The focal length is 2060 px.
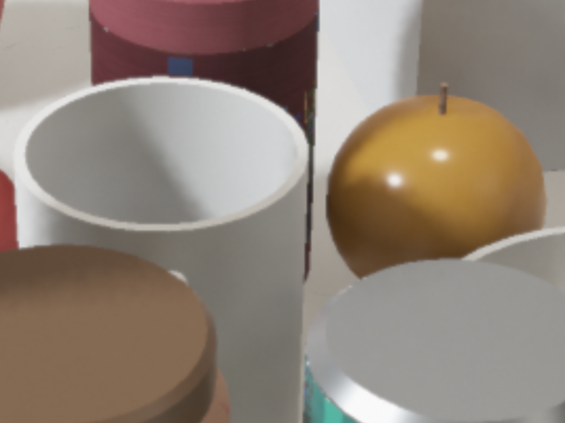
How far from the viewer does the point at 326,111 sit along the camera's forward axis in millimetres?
761

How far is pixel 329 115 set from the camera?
0.76 meters

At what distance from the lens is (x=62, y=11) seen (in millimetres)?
823

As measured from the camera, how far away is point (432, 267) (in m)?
0.46

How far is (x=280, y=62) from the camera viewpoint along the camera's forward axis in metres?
0.61

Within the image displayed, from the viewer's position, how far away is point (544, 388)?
426 millimetres
